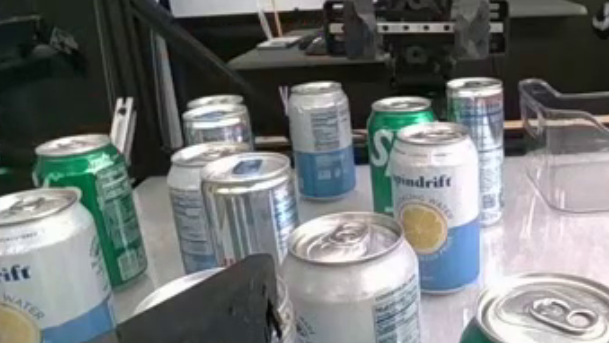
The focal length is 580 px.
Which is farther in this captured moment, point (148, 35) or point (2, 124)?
point (2, 124)

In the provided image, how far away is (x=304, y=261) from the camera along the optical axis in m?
0.254

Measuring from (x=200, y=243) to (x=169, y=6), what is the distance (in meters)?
3.067

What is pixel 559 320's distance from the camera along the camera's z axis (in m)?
0.182

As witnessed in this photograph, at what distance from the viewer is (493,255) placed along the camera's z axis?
1.574ft

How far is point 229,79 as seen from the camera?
766 mm

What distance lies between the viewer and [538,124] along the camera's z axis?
1.812 feet

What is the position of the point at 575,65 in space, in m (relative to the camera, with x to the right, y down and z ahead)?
(1.361, -0.537, 2.752)

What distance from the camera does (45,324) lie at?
35.7 centimetres

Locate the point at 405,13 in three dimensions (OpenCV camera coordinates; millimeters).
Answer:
(99, -153, 560)

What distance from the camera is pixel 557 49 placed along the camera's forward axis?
4.032 feet

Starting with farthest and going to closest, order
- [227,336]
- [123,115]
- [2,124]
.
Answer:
[2,124] > [123,115] > [227,336]

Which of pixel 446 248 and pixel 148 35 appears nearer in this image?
pixel 446 248

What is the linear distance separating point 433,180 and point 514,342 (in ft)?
0.746

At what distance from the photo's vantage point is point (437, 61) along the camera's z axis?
1.899ft

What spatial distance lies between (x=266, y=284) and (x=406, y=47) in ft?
1.656

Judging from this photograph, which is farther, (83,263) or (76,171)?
(76,171)

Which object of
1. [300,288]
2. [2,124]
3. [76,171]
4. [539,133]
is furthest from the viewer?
[2,124]

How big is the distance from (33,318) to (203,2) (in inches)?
117.53

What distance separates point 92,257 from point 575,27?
1.163 meters

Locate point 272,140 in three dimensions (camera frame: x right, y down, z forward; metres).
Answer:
(-0.041, -0.043, 0.860)

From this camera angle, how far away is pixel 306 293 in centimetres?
25.3

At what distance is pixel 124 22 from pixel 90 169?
33.5cm
